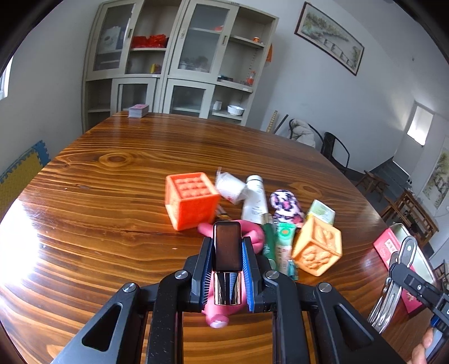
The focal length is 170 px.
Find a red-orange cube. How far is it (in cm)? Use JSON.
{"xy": [192, 197], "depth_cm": 18.3}
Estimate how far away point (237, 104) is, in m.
1.712
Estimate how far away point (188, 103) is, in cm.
144.4
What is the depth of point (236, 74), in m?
1.523
